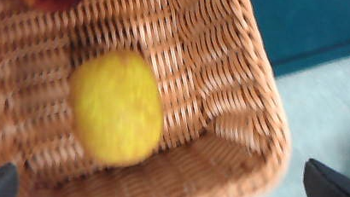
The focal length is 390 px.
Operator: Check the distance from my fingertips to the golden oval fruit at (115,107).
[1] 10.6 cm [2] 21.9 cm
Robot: 1
